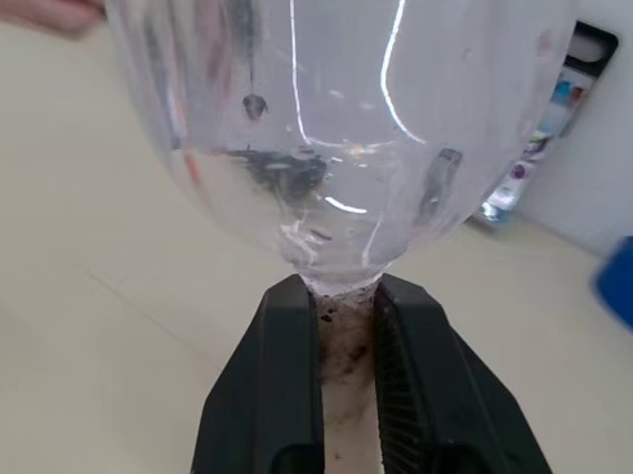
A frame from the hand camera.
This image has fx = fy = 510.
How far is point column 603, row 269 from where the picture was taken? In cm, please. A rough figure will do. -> 48
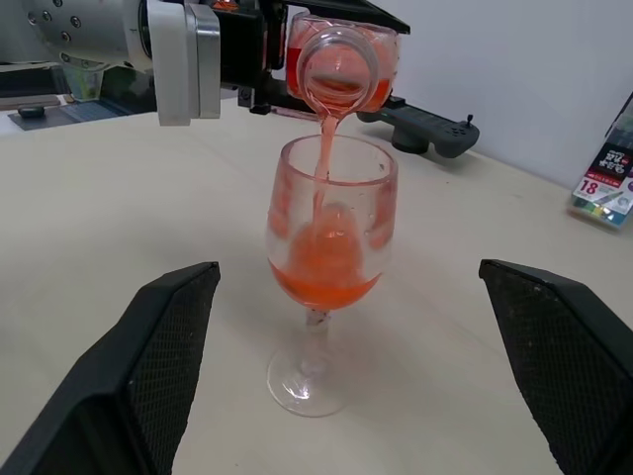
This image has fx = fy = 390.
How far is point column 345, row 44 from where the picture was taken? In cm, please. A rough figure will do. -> 19
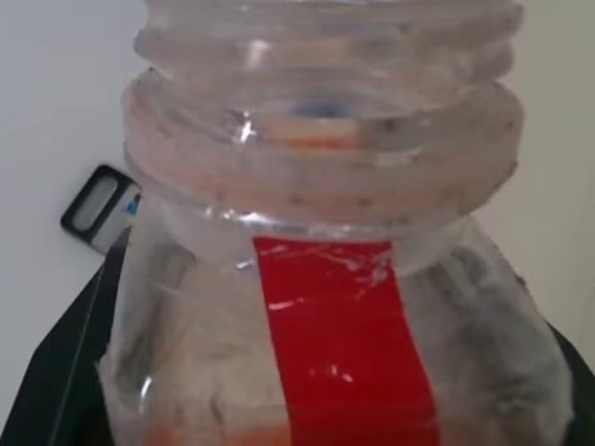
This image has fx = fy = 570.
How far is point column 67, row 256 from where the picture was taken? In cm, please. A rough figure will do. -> 53
